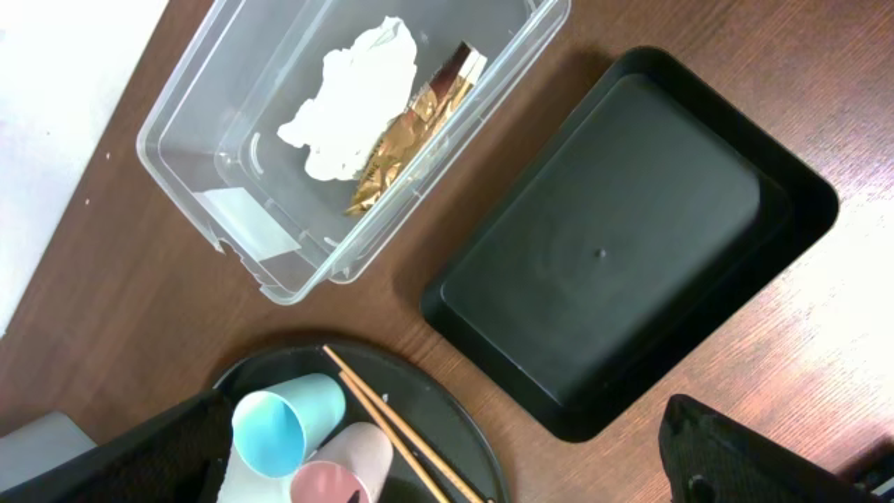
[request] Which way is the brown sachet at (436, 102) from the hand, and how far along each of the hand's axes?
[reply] left 0.3 in / up 1.1 in / forward 12.1 in
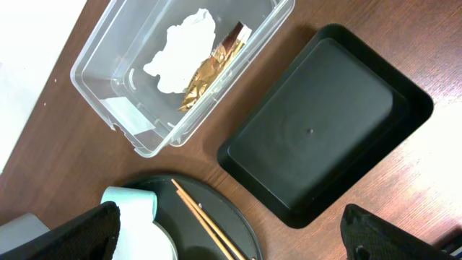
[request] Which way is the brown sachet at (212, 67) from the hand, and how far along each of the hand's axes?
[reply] left 1.1 in / up 0.2 in / forward 12.2 in
